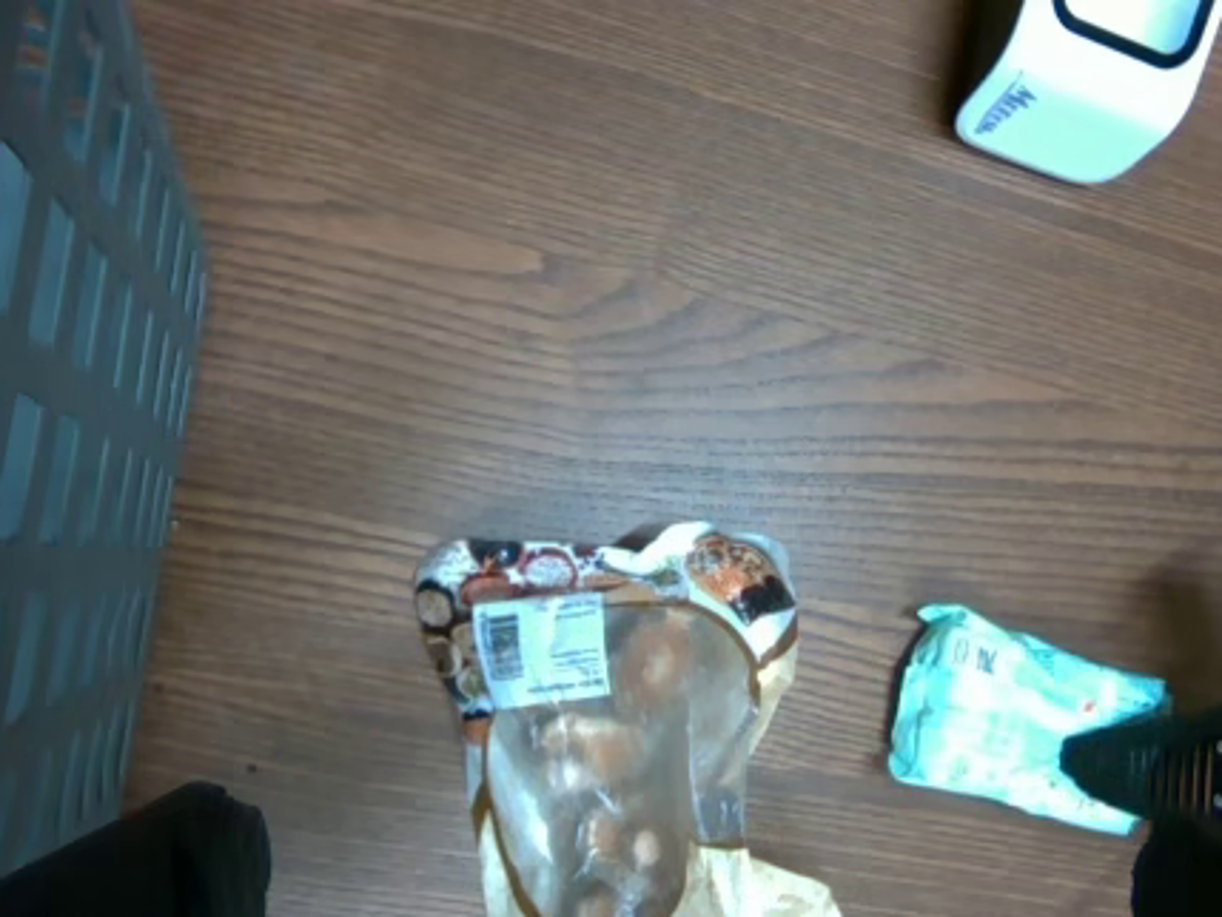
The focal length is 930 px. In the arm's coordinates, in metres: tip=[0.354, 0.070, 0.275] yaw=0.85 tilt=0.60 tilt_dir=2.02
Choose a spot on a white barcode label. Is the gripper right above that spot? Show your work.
White barcode label: pixel (539, 636)
Where the gripper would land: (510, 667)
Error right in the image ≈ 0.009 m
Error up in the image ≈ 0.012 m
Image right, in the arm's axes = (cos(yaw), sin(yaw)) = (cos(0.85), sin(0.85)) = (0.660, 0.751)
Image up, in the arm's axes = (-sin(yaw), cos(yaw)) = (-0.751, 0.660)
Move = error right · image right + error up · image up = 0.009 · (0.660, 0.751) + 0.012 · (-0.751, 0.660) = (-0.003, 0.015) m
Goal = tip + move = (0.354, 0.070) + (-0.003, 0.015) = (0.351, 0.085) m
Length of the move = √((-0.003)² + 0.015²) = 0.015 m
Lined up (within 0.02 m)? 0.015 < 0.02, so yes
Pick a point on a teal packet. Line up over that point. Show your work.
Teal packet: pixel (1004, 696)
Where the gripper would land: (510, 667)
Error right in the image ≈ 0.207 m
Error up in the image ≈ -0.013 m
Image right, in the arm's axes = (cos(yaw), sin(yaw)) = (cos(0.85), sin(0.85)) = (0.660, 0.751)
Image up, in the arm's axes = (-sin(yaw), cos(yaw)) = (-0.751, 0.660)
Move = error right · image right + error up · image up = 0.207 · (0.660, 0.751) + (-0.013) · (-0.751, 0.660) = (0.146, 0.147) m
Goal = tip + move = (0.354, 0.070) + (0.146, 0.147) = (0.500, 0.217) m
Length of the move = √(0.146² + 0.147²) = 0.207 m
Lined up before the move (within 0.02 m)? 0.207 ≥ 0.02, so no
